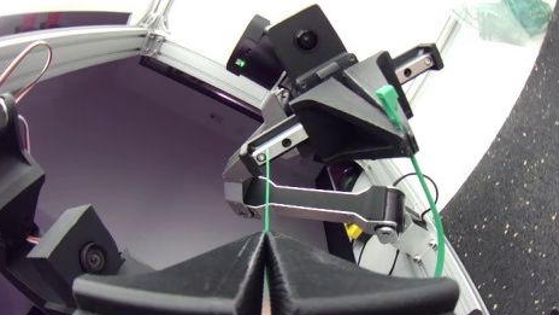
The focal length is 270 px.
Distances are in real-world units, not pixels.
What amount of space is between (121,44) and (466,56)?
0.86 metres

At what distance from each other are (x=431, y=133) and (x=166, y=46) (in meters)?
0.73

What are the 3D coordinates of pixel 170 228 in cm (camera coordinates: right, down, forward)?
(-61.0, 39.8, 141.6)

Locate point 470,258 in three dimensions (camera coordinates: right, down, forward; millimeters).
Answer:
(311, 160, 342)

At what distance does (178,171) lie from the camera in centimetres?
179.7

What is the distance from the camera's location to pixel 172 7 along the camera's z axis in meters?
0.65

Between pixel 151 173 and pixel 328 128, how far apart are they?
1715mm

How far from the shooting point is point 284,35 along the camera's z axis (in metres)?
0.19

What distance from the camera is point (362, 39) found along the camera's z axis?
689 mm

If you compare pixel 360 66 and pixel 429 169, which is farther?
pixel 429 169

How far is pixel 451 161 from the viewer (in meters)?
0.50

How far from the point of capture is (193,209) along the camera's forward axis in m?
1.62

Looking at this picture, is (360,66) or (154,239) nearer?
(360,66)

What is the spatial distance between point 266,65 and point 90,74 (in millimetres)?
2600

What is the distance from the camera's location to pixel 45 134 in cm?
129.7

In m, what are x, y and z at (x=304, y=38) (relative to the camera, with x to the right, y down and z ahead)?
(0.018, -0.085, 0.183)

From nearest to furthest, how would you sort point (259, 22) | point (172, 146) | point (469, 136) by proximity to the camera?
point (259, 22), point (469, 136), point (172, 146)

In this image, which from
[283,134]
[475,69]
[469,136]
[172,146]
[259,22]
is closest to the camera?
[283,134]

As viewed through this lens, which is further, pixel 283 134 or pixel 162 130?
pixel 162 130

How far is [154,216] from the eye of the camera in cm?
141.8

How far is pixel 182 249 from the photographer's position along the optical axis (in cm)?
136.1

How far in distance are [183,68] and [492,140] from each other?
75.8cm

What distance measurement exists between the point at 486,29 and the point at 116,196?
1.75m
